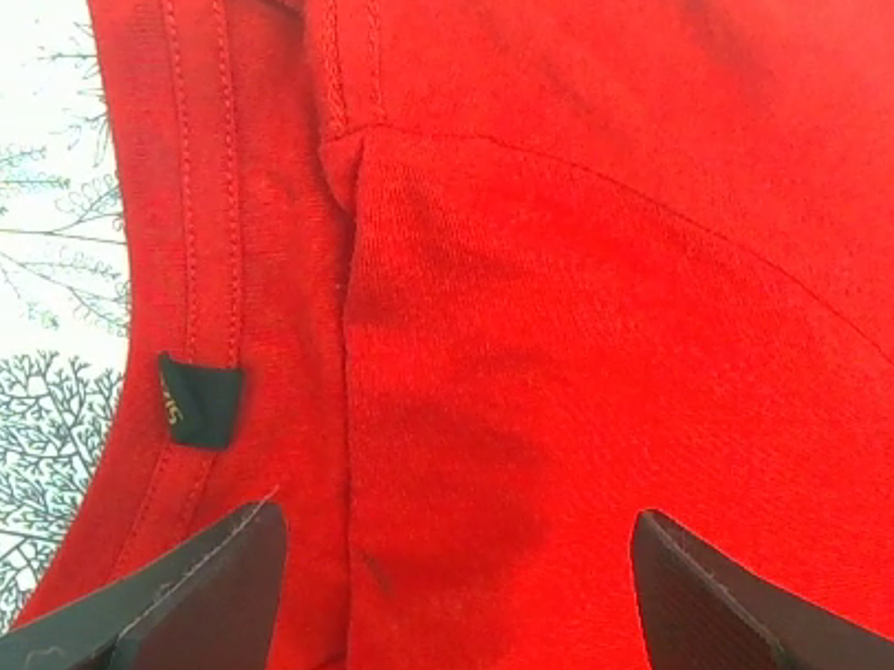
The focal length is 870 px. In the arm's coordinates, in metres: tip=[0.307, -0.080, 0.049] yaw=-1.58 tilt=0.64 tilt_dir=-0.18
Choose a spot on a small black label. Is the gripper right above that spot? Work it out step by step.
Small black label: pixel (199, 393)
Going straight down, the gripper lands at: (434, 478)
Gap right in the image: about -0.046 m
Gap up in the image: about 0.019 m
Image right, in the arm's axes = (cos(yaw), sin(yaw)) = (cos(-1.58), sin(-1.58)) = (-0.009, -1.000)
Image up, in the arm's axes = (-sin(yaw), cos(yaw)) = (1.000, -0.009)
Move = gap right * image right + gap up * image up = -0.046 * (-0.009, -1.000) + 0.019 * (1.000, -0.009) = (0.019, 0.046) m
Target = tip + move = (0.307, -0.080) + (0.019, 0.046) = (0.326, -0.034) m
Distance to move = sqrt(0.019^2 + 0.046^2) = 0.050 m
Lined up (within 0.02 m)? 0.050 >= 0.02, so no
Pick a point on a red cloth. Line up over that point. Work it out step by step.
Red cloth: pixel (580, 208)
Going straight down, the gripper lands at: (434, 478)
Gap right in the image: about 0.028 m
Gap up in the image: about 0.054 m
Image right, in the arm's axes = (cos(yaw), sin(yaw)) = (cos(-1.58), sin(-1.58)) = (-0.009, -1.000)
Image up, in the arm's axes = (-sin(yaw), cos(yaw)) = (1.000, -0.009)
Move = gap right * image right + gap up * image up = 0.028 * (-0.009, -1.000) + 0.054 * (1.000, -0.009) = (0.054, -0.028) m
Target = tip + move = (0.307, -0.080) + (0.054, -0.028) = (0.361, -0.108) m
Distance to move = sqrt(0.054^2 + (-0.028)^2) = 0.061 m
Lined up before the move (within 0.02 m)? 0.061 >= 0.02, so no
